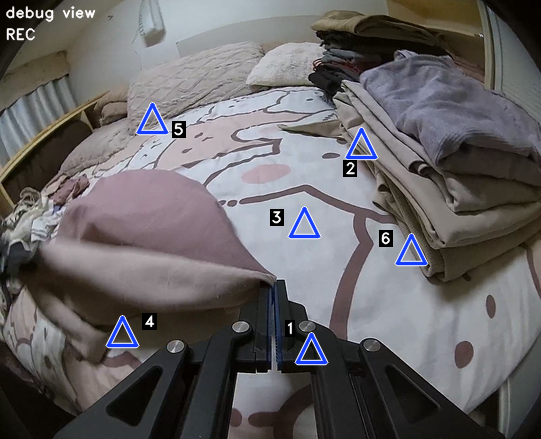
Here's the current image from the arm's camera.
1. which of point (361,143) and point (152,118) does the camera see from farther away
point (152,118)
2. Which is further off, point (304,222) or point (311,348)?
point (304,222)
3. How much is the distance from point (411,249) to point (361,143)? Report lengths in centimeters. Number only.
11.1
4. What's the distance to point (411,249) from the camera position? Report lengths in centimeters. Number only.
14.4
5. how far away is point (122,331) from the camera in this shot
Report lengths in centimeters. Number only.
14.3
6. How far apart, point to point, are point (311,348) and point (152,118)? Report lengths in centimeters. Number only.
102.0
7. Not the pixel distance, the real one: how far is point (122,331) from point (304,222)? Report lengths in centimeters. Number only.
20.7
